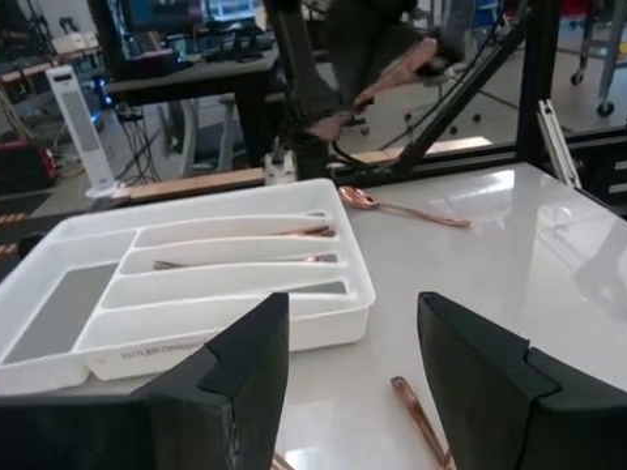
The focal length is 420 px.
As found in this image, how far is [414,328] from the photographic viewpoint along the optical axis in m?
0.395

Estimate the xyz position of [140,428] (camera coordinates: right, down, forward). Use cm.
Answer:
(-1.4, 1.6, 3.5)

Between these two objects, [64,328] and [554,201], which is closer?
[64,328]

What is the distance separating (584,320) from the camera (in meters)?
0.371

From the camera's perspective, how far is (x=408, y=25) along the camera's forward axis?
357 mm

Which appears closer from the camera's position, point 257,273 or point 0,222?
point 257,273

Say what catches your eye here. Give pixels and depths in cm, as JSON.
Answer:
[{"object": "tray", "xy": [162, 287], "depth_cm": 45.4}]

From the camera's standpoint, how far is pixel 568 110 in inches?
134.31

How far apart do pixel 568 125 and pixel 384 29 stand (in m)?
3.409

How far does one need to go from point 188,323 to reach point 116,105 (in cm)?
100.7

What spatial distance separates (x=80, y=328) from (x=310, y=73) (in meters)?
0.427

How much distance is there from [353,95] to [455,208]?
0.294 meters

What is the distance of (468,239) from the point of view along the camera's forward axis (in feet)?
1.686

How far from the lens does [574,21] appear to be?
4050 millimetres

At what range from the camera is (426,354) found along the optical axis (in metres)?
0.099

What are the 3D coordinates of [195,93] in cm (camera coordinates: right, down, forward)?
(-31.8, -38.1, 114.5)

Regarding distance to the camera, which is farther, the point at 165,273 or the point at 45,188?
the point at 45,188

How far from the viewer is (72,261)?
56.3 cm
